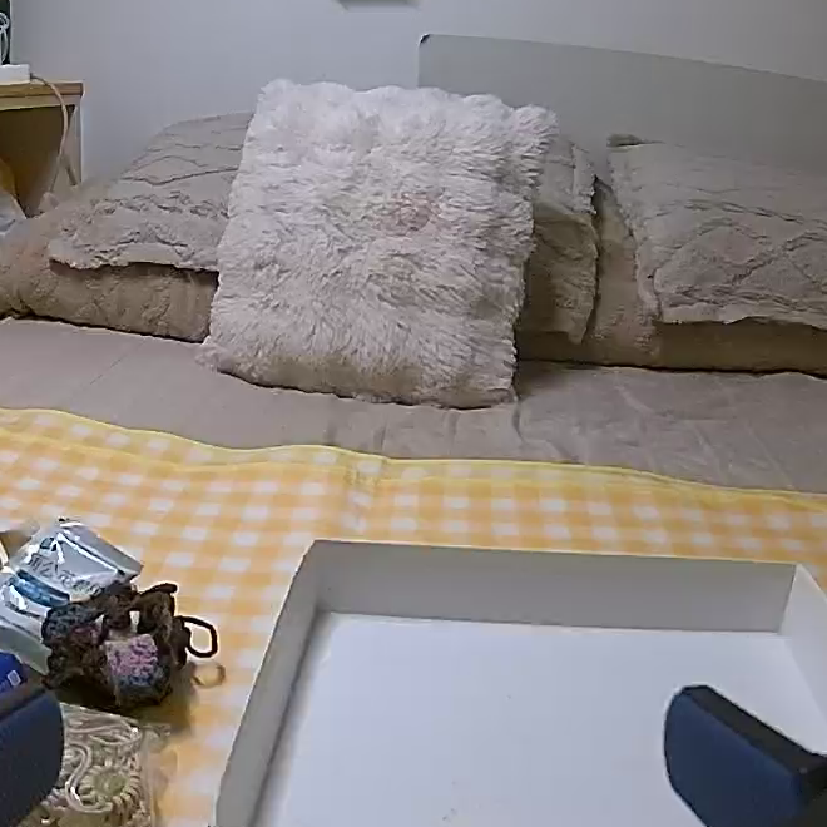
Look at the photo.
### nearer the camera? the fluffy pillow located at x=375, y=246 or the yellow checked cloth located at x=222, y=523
The yellow checked cloth.

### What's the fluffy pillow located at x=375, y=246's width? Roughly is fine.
343 mm.

